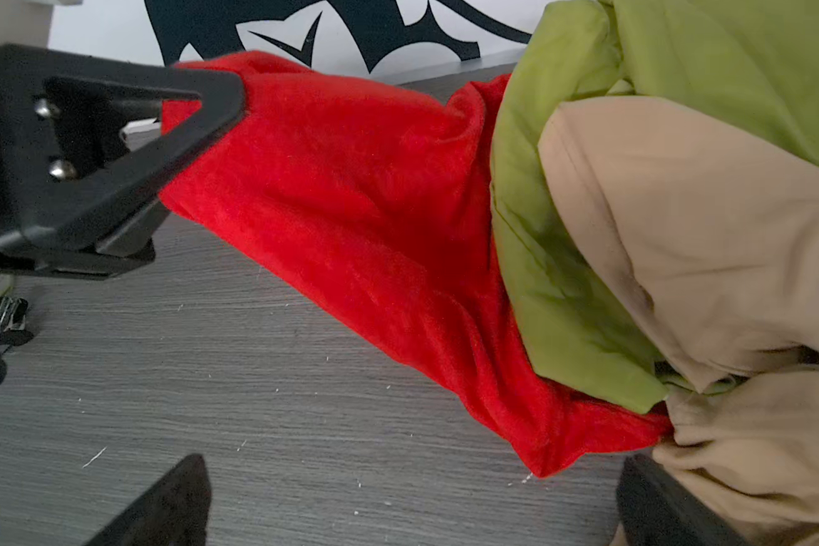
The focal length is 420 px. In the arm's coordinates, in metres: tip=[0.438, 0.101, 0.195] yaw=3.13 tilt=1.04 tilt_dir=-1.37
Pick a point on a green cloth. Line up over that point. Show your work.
Green cloth: at (818, 50)
Spot straight below the gripper: (519, 488)
Error right in the image ≈ 0.201 m
Error up in the image ≈ 0.197 m
Image right, in the arm's axes = (cos(yaw), sin(yaw)) = (cos(3.13), sin(3.13)) = (-1.000, 0.012)
Image up, in the arm's axes = (-sin(yaw), cos(yaw)) = (-0.012, -1.000)
Move = error right · image right + error up · image up = 0.201 · (-1.000, 0.012) + 0.197 · (-0.012, -1.000) = (-0.203, -0.195) m
Goal = tip + move = (0.438, 0.101) + (-0.203, -0.195) = (0.235, -0.094) m
Length of the move = √((-0.203)² + (-0.195)²) = 0.281 m
Lined up to begin with (within 0.02 m)? 0.281 ≥ 0.02, so no
